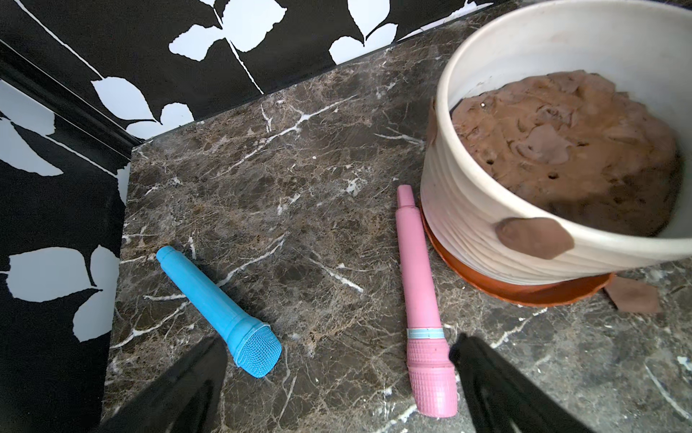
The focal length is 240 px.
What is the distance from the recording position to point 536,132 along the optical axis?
8.83 inches

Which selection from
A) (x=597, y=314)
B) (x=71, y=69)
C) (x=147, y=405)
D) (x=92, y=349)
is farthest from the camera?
(x=71, y=69)

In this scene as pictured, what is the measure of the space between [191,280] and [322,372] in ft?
0.665

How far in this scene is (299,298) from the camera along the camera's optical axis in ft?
1.049

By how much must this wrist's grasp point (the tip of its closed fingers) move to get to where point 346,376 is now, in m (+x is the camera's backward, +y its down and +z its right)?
(-0.182, 0.128, 0.008)

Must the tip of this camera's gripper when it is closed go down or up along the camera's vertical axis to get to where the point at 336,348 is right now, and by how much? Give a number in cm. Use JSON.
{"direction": "down", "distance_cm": 10.5}

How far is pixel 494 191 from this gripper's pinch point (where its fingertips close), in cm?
12.6

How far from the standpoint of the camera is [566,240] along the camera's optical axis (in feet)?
0.447

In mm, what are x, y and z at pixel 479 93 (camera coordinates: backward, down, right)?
(-262, -118, 151)

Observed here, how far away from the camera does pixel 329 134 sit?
0.413 metres

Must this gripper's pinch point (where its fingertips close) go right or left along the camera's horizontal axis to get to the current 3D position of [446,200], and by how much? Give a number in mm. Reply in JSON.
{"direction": "right", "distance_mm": 89}

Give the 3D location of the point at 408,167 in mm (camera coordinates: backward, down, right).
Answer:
(-361, -58, 102)

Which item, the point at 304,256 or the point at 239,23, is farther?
the point at 239,23

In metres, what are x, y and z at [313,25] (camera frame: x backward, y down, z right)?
(-0.429, -0.306, -0.048)

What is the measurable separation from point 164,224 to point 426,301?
16.51 inches

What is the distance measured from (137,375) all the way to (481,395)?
42.4 centimetres

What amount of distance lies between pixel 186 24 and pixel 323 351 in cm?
49.0

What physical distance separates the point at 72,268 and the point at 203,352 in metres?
0.449

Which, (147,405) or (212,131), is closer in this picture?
(147,405)

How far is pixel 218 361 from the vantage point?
0.091 metres

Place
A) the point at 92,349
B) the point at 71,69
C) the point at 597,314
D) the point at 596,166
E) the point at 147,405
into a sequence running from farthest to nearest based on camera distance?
the point at 71,69 > the point at 92,349 > the point at 597,314 > the point at 596,166 > the point at 147,405

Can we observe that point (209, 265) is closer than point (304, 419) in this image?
No

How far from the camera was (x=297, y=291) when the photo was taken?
32.4cm

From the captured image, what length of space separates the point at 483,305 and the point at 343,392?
184 mm

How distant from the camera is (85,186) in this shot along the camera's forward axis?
415mm

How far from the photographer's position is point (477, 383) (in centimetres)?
8.4

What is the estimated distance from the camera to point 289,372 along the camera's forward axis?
29.0 cm
